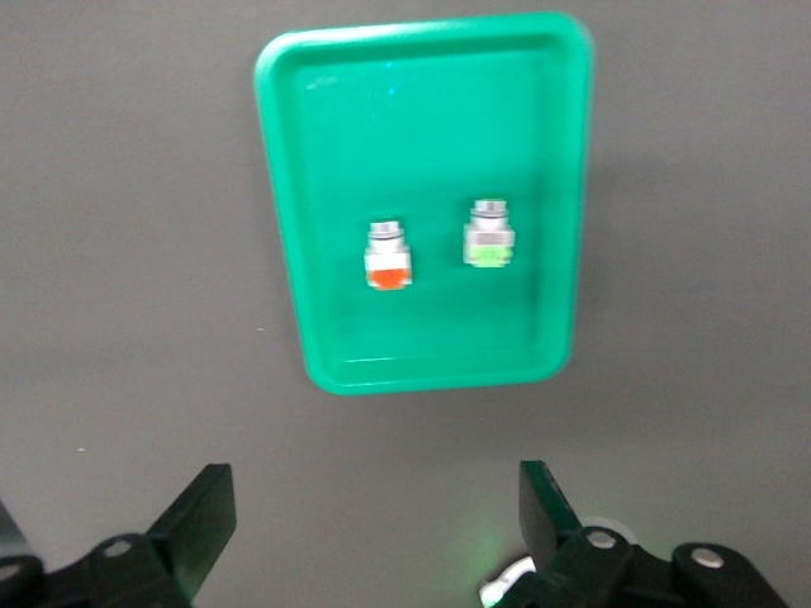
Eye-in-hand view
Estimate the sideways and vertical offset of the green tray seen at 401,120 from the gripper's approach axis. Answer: Right: 0.3 cm, up: 20.2 cm.
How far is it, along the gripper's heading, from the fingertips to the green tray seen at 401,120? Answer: Approximately 27.8 cm.
